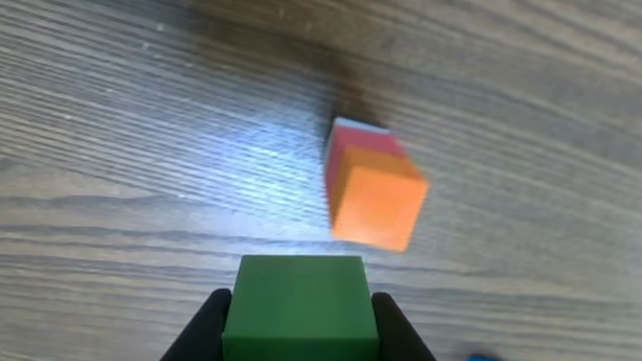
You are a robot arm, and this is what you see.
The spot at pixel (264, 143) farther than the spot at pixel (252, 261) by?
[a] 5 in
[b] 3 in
a
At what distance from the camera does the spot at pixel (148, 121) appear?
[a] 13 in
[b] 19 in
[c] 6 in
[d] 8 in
d
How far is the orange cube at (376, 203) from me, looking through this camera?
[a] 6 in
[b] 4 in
a
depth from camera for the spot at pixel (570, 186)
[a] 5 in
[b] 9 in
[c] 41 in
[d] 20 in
b
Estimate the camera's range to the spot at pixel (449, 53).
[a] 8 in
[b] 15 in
a
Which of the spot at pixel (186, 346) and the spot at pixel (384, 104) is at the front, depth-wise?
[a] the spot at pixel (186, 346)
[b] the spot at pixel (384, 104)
a
